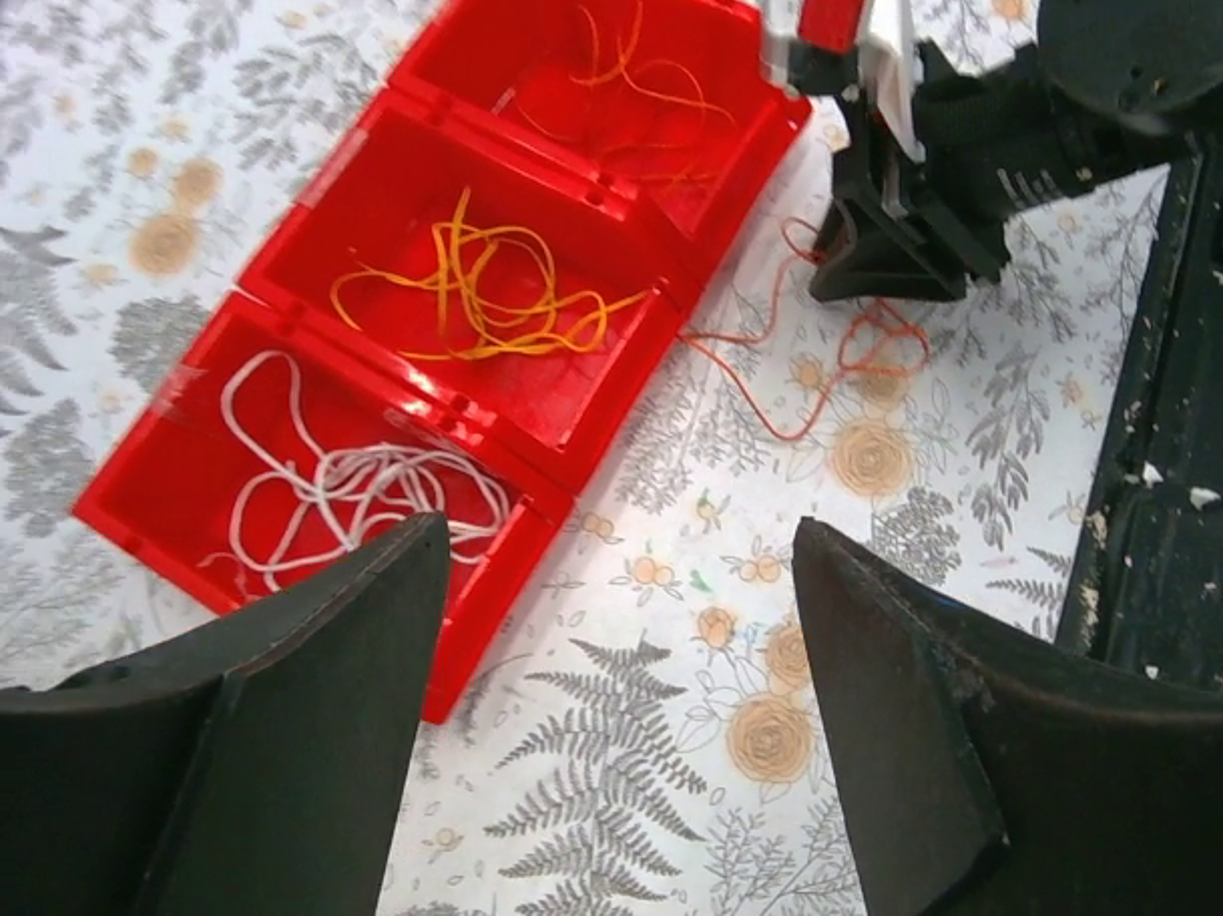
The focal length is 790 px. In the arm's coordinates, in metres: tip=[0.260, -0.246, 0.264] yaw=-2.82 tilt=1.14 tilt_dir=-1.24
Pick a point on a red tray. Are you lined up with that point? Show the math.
Red tray: at (163, 495)
Spot straight below the gripper: (643, 609)
Offset right in the picture ≈ -0.214 m
Offset up in the picture ≈ 0.046 m
Picture right, in the arm's axes = (cos(yaw), sin(yaw)) = (cos(-2.82), sin(-2.82)) = (-0.949, -0.316)
Picture up, in the arm's axes = (-sin(yaw), cos(yaw)) = (0.316, -0.949)
Move = offset right × picture right + offset up × picture up = -0.214 × (-0.949, -0.316) + 0.046 × (0.316, -0.949) = (0.218, 0.024) m
New position = tip + move = (0.260, -0.246) + (0.218, 0.024) = (0.478, -0.222) m
Distance to move = √(0.218² + 0.024²) = 0.219 m
Lined up (within 0.02 m)? 0.219 ≥ 0.02, so no
